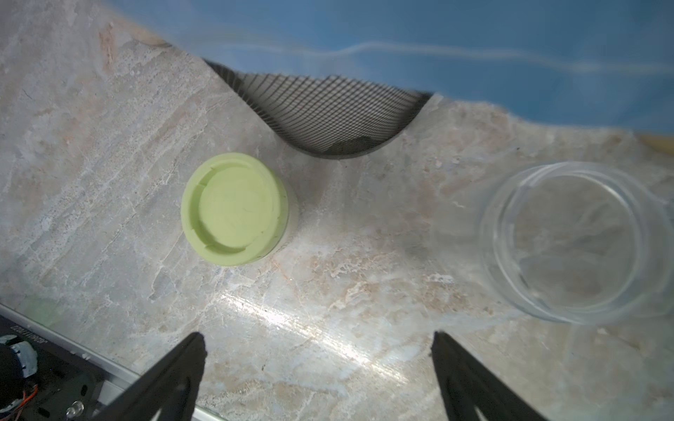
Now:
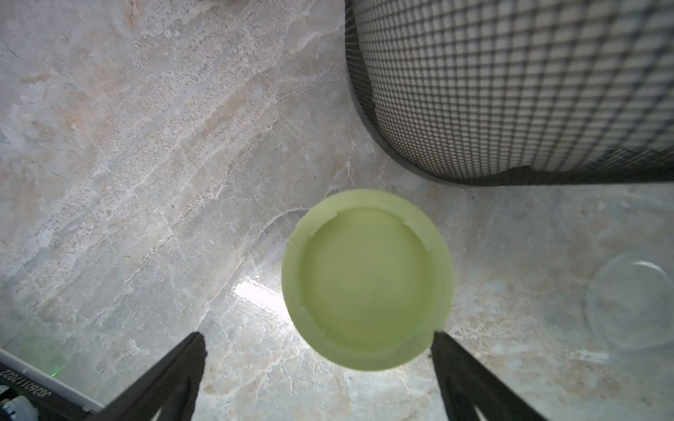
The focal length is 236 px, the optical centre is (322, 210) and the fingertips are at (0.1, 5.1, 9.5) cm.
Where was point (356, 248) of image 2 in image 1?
[229, 191]
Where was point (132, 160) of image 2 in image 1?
[108, 162]
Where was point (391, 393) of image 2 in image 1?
[297, 319]
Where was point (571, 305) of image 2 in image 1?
[424, 239]
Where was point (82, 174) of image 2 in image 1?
[73, 175]
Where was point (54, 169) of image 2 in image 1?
[54, 173]
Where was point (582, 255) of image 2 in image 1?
[428, 201]
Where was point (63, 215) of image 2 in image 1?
[59, 206]
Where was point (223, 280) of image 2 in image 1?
[172, 243]
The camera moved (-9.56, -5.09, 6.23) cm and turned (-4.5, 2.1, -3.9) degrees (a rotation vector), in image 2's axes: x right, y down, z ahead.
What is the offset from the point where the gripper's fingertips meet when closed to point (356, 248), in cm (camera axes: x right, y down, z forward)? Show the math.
Match in image 1: (229, 191)
Lens distortion: small
Without the rotation = (229, 191) rotated by (4.5, -2.1, 3.9) degrees = (220, 165)
Parallax in x = 220 - 356 = -136 px
Pixels from centre = 220 - 322 = -102 px
Depth = (focal length · move right - pixels from centre · move ahead) / parallax = (236 · (-9.56) - (-102) · 6.23) / (-136) = (-2256.16 - (-635.46)) / (-136) = -1620.7 / (-136) = 11.9 cm
Right of the camera = (x - centre x) · depth / focal length = (356 - 322) · 11.9 / 236 = 1.7 cm
Down from the camera = (y - centre y) · depth / focal length = (248 - 210) · 11.9 / 236 = 1.9 cm
From the fingertips = (right, down, depth) - fingertips = (1.7, 1.9, 11.9) - (0.1, 5.1, 9.5) = (1.6, -3.2, 2.4) cm
Between the fingers? no
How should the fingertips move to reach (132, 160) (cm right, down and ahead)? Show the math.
Match in image 1: (108, 162)
Lens distortion: small
Without the rotation = (108, 162) rotated by (4.5, -2.1, 3.9) degrees = (91, 125)
Parallax in x = 91 - 132 = -41 px
Pixels from centre = 91 - 322 = -231 px
Depth = (focal length · move right - pixels from centre · move ahead) / parallax = (236 · (-9.56) - (-231) · 6.23) / (-41) = (-2256.16 - (-1439.13)) / (-41) = -817.03 / (-41) = 19.9 cm
Right of the camera ≈ -16.0 cm
Down from the camera ≈ -3.9 cm
From the fingertips = (right, down, depth) - fingertips = (-16.0, -3.9, 19.9) - (0.1, 5.1, 9.5) = (-16.1, -9.0, 10.4) cm
Between the fingers? no
